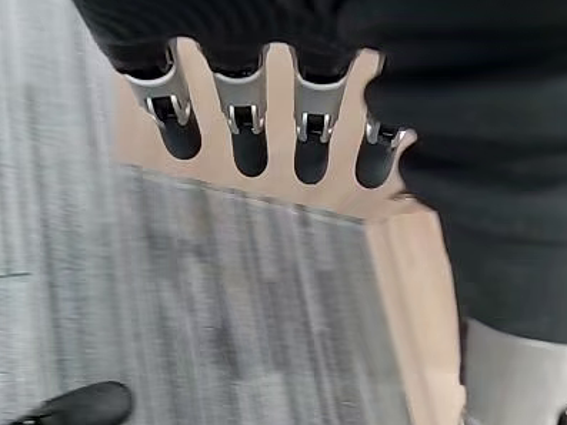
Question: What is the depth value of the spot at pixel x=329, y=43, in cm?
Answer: Approximately 9.3 cm.

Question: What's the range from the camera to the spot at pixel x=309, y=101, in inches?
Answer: Close to 6.1 in.

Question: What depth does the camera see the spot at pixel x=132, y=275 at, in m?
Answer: Its depth is about 0.607 m.

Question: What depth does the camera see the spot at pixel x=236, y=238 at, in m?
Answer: The depth is 0.684 m.

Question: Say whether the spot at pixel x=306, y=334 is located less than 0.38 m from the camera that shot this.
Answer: No.

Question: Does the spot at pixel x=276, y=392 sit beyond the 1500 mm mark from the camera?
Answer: No.

